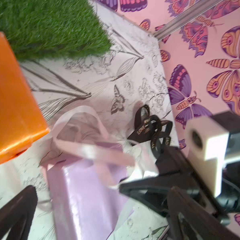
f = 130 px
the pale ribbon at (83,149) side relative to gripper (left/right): left
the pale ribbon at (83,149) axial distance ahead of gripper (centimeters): 10.1
